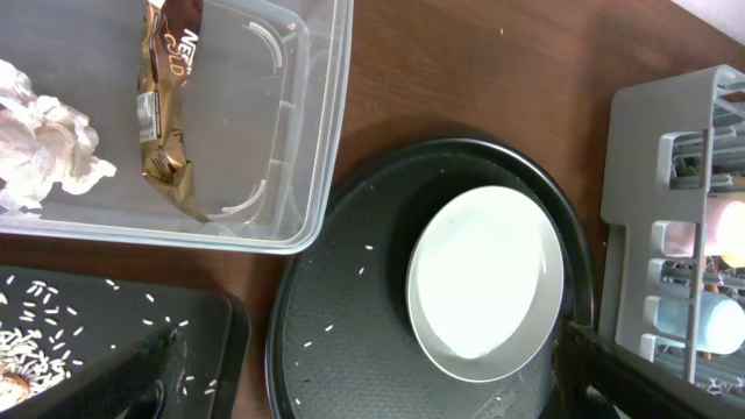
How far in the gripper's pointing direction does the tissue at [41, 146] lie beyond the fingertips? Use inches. around 5.0 inches
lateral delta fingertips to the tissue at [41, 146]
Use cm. 18.1 centimeters left
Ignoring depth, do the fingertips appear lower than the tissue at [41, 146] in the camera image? yes
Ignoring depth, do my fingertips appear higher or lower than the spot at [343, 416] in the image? higher
